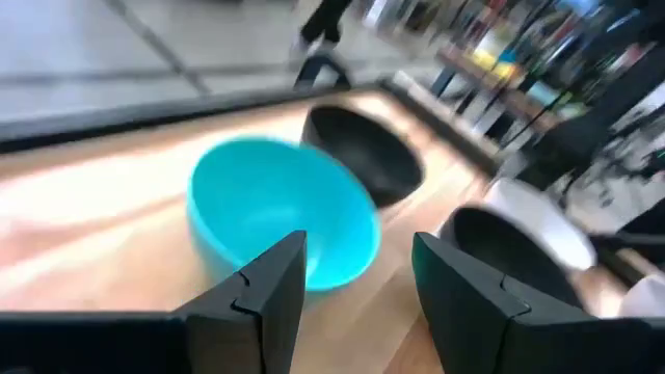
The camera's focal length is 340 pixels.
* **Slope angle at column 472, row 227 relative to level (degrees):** 73 deg
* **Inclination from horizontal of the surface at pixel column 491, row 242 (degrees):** 76 deg
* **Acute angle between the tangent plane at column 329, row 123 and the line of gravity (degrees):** 26 deg
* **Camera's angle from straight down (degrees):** 54 deg
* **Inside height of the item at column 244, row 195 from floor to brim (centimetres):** 6 cm
